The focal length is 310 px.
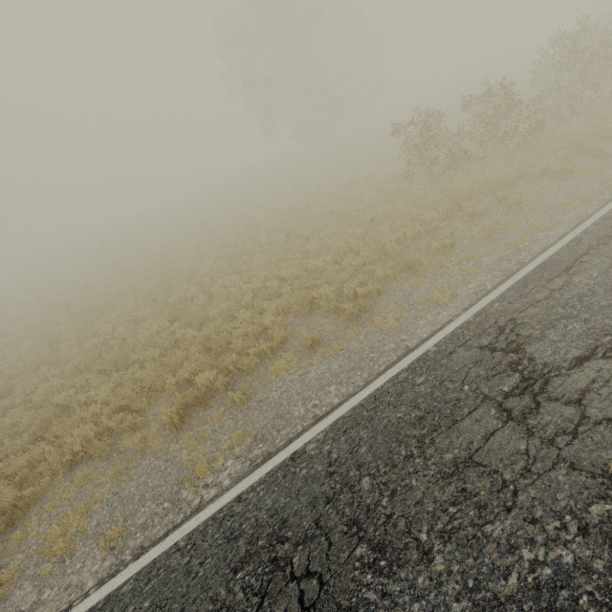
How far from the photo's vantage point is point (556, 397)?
405 centimetres

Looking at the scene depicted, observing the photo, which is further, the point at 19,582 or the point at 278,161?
the point at 278,161

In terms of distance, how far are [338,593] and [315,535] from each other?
0.61 meters

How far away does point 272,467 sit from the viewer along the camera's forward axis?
475 centimetres

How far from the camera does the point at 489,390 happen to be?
4469 millimetres

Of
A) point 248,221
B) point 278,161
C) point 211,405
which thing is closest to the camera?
point 211,405

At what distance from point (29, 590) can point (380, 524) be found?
5.48 metres

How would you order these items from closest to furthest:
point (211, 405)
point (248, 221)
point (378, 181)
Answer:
point (211, 405)
point (378, 181)
point (248, 221)

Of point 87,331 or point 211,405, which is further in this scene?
point 87,331

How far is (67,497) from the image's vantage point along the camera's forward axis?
5.79m

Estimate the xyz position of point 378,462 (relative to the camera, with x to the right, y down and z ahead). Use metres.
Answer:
(0.99, 2.14, 4.19)

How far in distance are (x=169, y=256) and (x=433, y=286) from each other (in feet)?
49.0

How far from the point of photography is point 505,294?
6.05 meters

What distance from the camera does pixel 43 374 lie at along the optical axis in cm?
1077

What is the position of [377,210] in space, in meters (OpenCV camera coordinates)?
(2.83, -3.77, 12.14)

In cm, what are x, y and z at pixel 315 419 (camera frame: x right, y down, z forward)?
(16, 198, 534)

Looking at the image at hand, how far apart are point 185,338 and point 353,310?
5.31m

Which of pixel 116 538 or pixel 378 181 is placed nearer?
pixel 116 538

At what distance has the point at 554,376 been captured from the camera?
4.29 m

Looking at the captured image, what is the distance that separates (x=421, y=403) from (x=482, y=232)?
5934 mm

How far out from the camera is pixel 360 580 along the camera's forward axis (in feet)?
10.6

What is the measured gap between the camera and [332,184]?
18.4m
